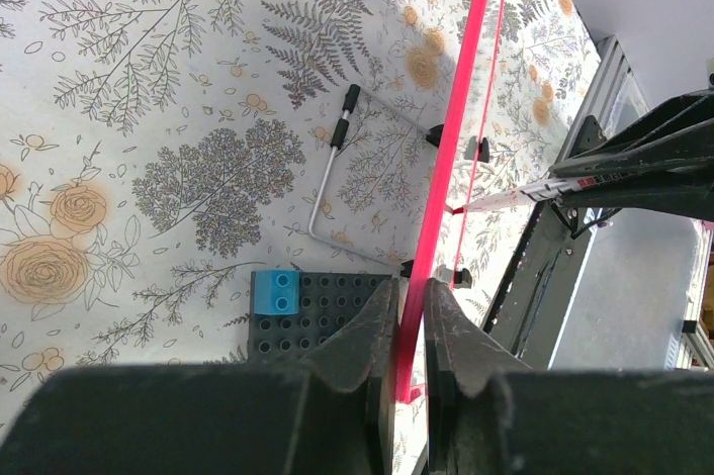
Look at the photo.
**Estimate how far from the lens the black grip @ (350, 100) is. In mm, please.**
396 mm

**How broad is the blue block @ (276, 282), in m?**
0.035 m

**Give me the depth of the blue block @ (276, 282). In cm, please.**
31.4 cm

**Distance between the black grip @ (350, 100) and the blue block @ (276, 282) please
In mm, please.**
182 mm

